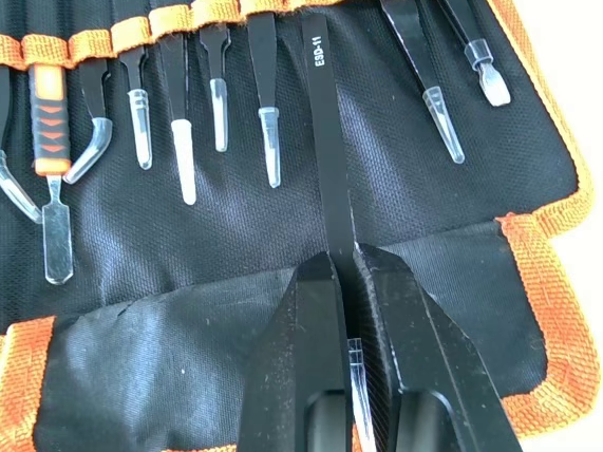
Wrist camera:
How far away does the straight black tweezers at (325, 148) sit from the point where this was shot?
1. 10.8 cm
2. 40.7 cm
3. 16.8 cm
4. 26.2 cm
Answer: 1.
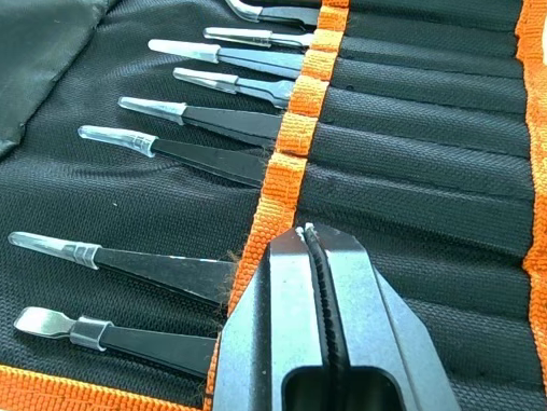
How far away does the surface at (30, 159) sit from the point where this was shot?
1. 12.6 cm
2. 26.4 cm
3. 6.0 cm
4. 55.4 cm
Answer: 1.
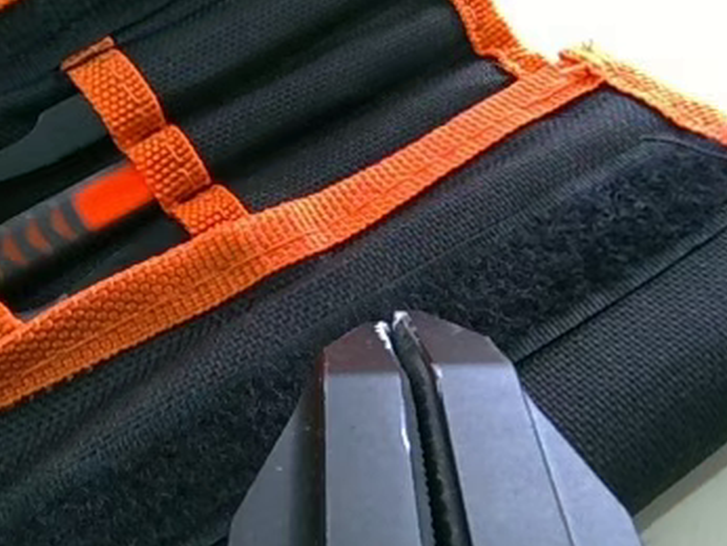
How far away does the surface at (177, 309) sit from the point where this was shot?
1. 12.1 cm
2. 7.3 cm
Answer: 1.
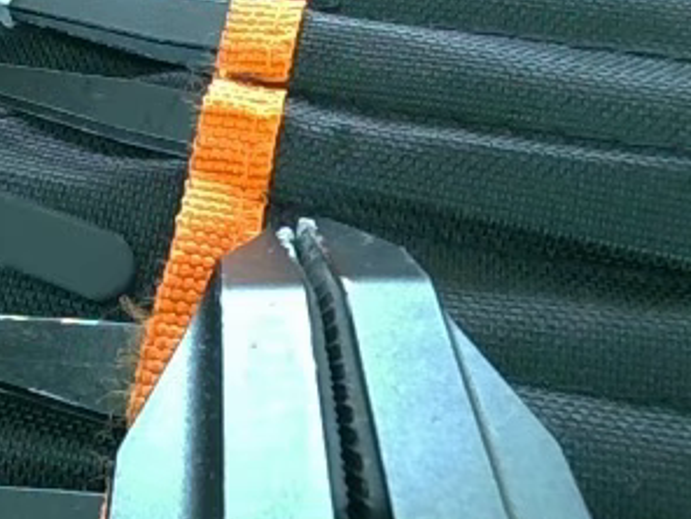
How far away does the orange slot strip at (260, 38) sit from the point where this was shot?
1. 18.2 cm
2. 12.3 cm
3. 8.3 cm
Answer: 2.
